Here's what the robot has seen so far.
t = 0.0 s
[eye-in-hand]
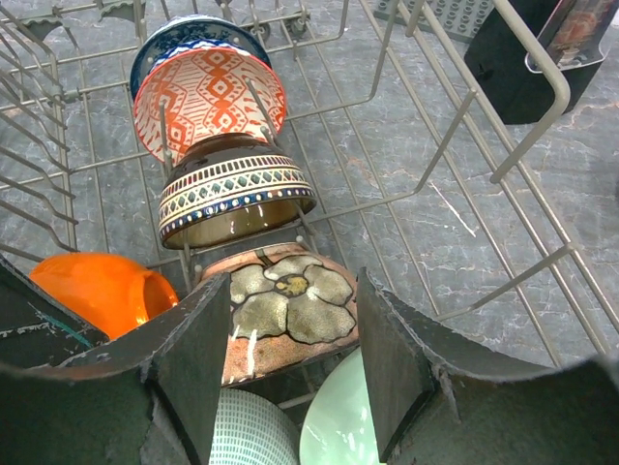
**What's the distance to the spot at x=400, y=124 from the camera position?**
439 millimetres

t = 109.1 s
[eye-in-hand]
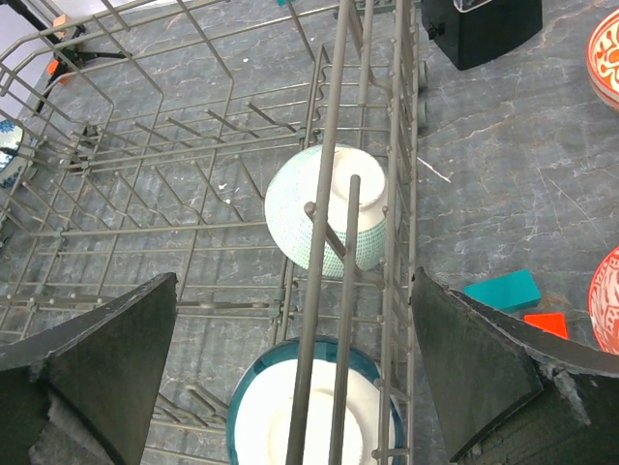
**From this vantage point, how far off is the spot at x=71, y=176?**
606 millimetres

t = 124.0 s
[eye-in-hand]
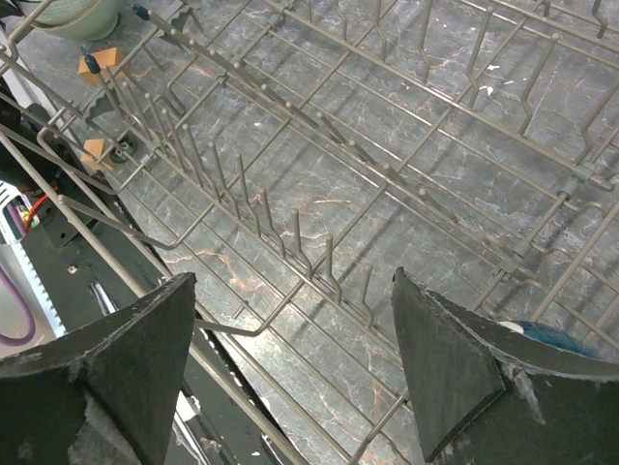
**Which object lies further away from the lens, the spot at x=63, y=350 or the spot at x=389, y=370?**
the spot at x=389, y=370

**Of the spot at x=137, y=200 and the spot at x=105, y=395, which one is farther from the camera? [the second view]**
the spot at x=137, y=200

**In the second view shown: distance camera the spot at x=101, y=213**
549 millimetres

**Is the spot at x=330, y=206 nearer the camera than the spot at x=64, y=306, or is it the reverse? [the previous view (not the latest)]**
the spot at x=330, y=206

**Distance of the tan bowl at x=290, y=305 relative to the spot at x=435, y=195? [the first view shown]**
248 millimetres

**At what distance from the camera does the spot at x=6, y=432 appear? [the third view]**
55 millimetres

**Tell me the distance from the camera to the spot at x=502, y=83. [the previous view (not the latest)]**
424 millimetres

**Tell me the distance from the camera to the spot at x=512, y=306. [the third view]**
324 millimetres

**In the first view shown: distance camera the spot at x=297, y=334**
202 millimetres

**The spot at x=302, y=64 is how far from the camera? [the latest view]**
435 millimetres

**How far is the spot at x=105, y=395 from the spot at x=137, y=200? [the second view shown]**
487 millimetres

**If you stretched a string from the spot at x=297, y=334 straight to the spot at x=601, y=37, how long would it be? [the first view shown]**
398 millimetres

